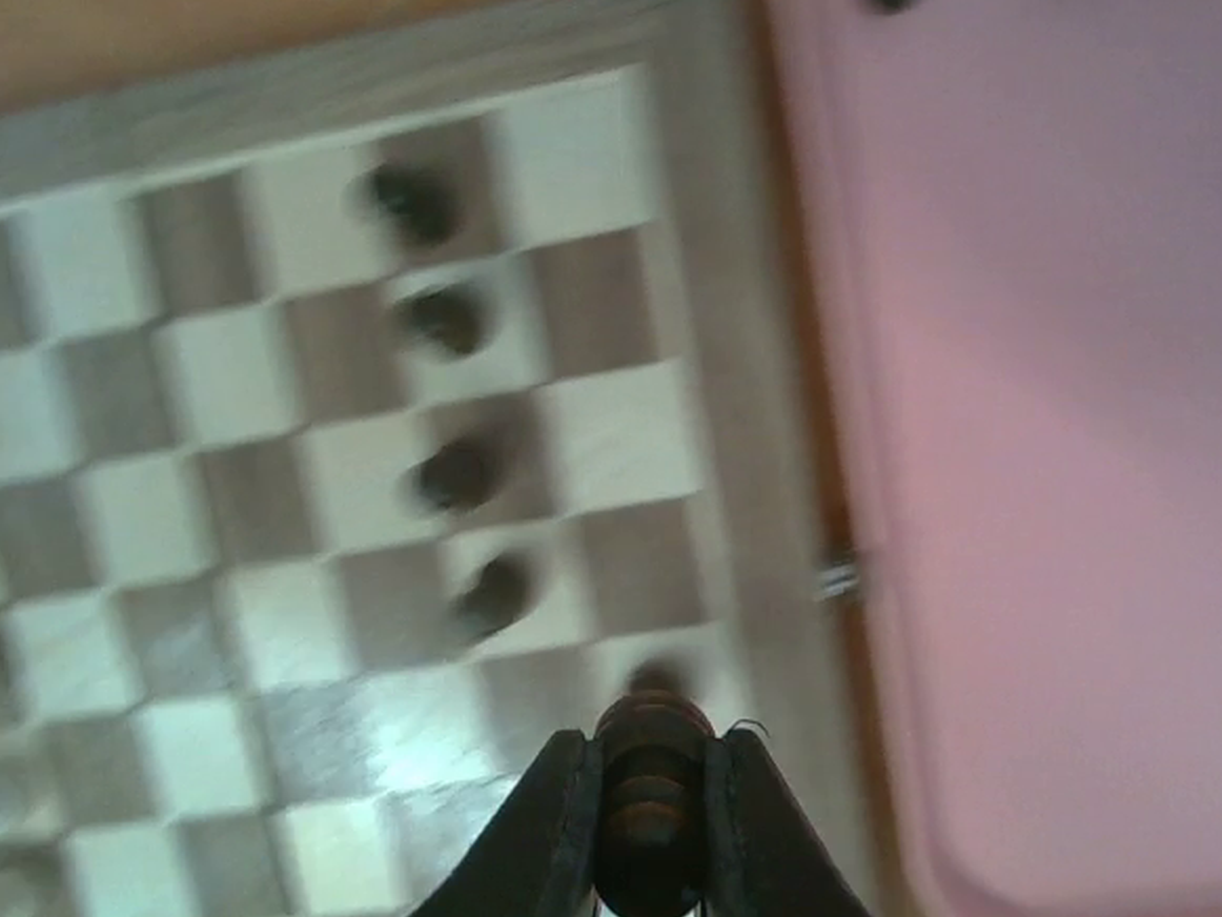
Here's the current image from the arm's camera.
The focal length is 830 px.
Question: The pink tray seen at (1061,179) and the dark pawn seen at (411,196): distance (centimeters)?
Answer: Somewhere around 15.2cm.

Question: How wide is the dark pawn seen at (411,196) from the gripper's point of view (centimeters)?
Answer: Just about 1.4cm.

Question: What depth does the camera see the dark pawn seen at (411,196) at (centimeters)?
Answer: The camera is 18.4cm from the dark pawn seen at (411,196).

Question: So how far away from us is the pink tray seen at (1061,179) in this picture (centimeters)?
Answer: Depth: 19.5cm.

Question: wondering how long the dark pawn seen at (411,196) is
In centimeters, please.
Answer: I'd say 2.1cm.

